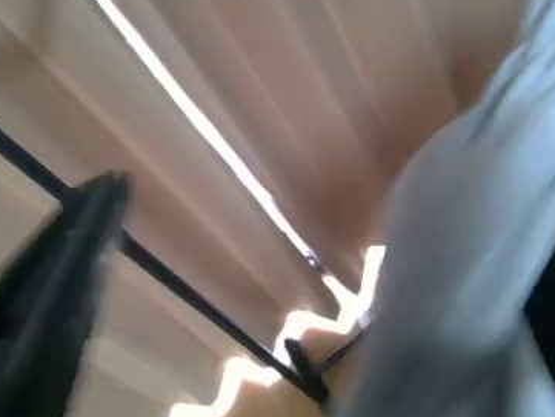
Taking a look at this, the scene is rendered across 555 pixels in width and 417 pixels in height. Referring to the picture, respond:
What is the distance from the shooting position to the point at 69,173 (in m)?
0.715

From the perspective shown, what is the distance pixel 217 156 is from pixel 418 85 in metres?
0.413

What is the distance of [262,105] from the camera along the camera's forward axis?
805mm

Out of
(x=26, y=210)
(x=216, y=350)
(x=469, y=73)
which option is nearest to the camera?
(x=26, y=210)

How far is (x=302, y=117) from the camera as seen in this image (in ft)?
2.881

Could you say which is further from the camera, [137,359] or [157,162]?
[137,359]

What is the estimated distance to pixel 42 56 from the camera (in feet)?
2.084

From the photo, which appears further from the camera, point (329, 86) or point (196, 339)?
point (196, 339)

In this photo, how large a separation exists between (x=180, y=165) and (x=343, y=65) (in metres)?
0.320

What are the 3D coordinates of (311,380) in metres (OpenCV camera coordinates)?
(0.077, 0.410, 1.197)

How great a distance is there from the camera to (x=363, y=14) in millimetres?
797

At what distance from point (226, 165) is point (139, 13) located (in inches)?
10.98

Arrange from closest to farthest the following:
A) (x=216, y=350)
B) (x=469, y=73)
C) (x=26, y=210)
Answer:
(x=26, y=210) → (x=469, y=73) → (x=216, y=350)

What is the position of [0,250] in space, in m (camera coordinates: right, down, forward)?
(-0.411, 0.061, 0.729)

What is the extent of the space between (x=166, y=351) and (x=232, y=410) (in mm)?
305

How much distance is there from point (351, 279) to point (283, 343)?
9.94 inches

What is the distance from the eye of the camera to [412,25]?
2.764 feet

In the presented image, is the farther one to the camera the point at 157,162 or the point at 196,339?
the point at 196,339

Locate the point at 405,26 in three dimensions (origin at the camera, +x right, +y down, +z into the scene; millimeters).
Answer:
(211, -303, 839)

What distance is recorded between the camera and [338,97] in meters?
0.885

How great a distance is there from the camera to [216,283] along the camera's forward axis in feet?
3.365

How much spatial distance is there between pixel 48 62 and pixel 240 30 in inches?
10.54

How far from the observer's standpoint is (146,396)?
1.203 m
